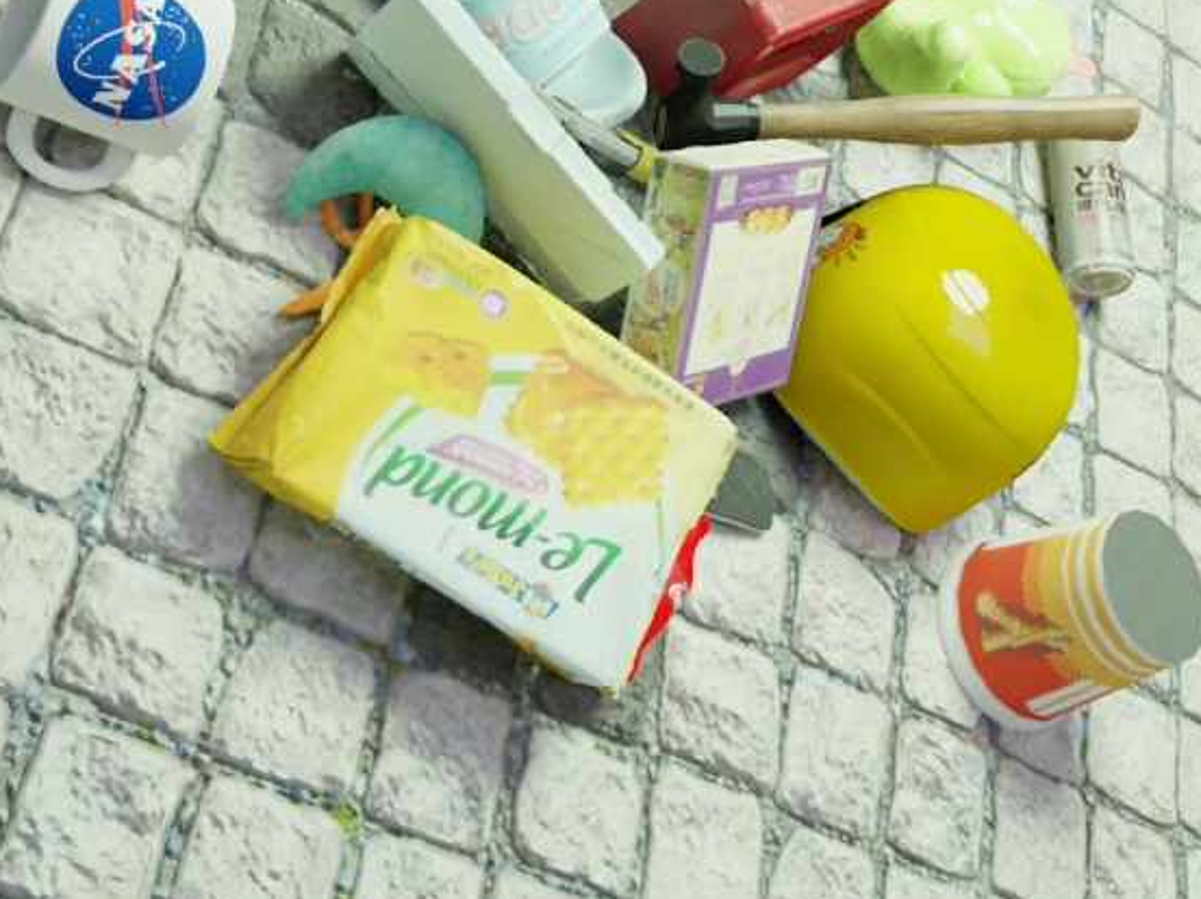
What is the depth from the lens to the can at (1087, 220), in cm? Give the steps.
Opposite edges: (1080, 140), (1098, 300)
Actual size across the view ≈ 11.8 cm
Size in pixels = √((1098 - 1080)² + (300 - 140)²) = 161 px
Focal length ≈ 1990 px
Distance from the camera = focal length · actual size / size in pixels = 1990 · 11.8 / 161 = 145.9 cm
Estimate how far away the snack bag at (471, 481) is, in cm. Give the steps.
Opposite edges: (290, 307), (692, 555)
Actual size across the view ≈ 24.1 cm
Size in pixels = √((692 - 290)² + (555 - 307)²) = 472 px
Distance from the camera = focal length · actual size / size in pixels = 1990 · 24.1 / 472 = 101.6 cm
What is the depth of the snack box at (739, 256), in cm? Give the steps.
Opposite edges: (773, 140), (717, 405)
Actual size across the view ≈ 15.5 cm
Size in pixels = √((773 - 717)² + (405 - 140)²) = 271 px
Distance from the camera = focal length · actual size / size in pixels = 1990 · 15.5 / 271 = 113.8 cm
